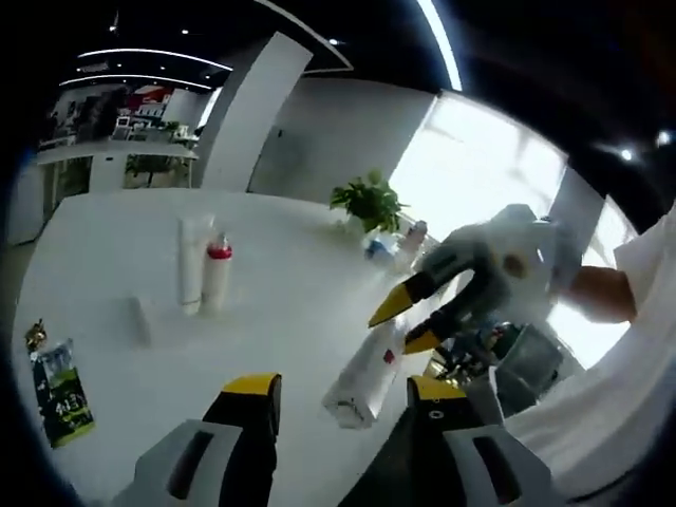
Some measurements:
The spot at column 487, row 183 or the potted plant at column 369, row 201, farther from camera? spot at column 487, row 183
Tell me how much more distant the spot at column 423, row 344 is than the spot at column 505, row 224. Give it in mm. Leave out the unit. 56
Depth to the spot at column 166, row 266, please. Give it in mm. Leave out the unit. 380
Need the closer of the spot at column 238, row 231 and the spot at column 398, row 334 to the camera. spot at column 398, row 334
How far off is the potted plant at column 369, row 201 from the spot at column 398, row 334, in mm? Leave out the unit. 932
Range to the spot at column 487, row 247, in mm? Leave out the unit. 163
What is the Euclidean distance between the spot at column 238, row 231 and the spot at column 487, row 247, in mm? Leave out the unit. 715
